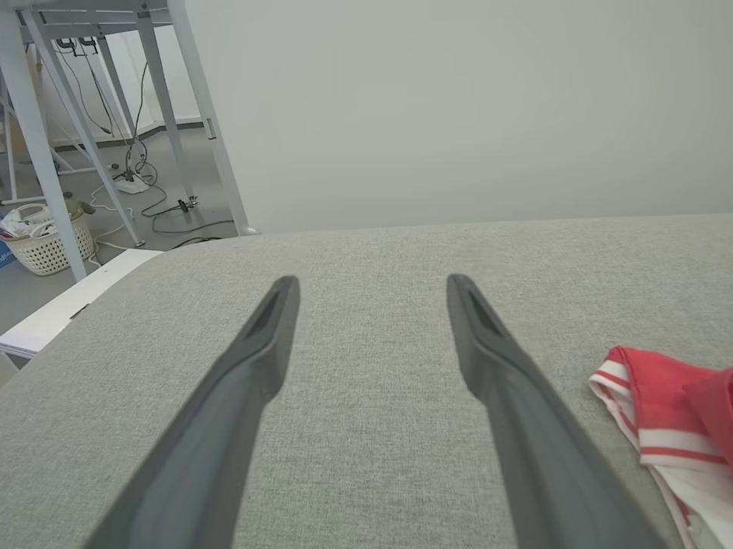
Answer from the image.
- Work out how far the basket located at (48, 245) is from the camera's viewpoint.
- Roughly 45.2 in.
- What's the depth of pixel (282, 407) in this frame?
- Roughly 9.4 in.
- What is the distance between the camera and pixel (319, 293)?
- Roughly 13.1 in.
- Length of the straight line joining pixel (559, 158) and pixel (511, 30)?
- Roughly 8.0 in.
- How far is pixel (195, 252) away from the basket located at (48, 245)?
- Roughly 42.5 in.
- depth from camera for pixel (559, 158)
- Roughly 22.8 in.
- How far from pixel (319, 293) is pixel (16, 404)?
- Roughly 9.9 in.
